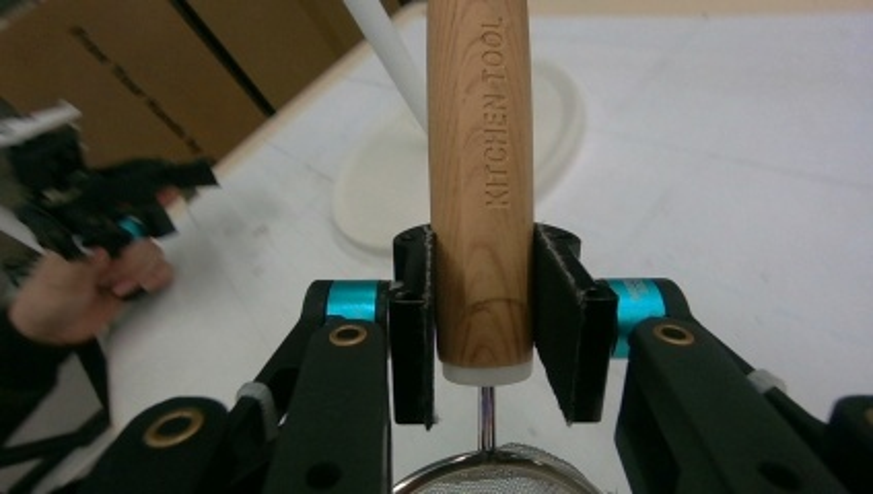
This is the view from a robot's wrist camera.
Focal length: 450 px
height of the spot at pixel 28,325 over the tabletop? approximately 54 mm
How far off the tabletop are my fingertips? approximately 112 mm
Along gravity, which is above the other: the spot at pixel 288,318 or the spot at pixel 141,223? the spot at pixel 141,223
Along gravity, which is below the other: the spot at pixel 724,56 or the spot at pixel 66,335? the spot at pixel 724,56
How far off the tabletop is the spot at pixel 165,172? approximately 85 mm
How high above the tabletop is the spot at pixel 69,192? approximately 114 mm
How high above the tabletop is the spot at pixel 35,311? approximately 60 mm
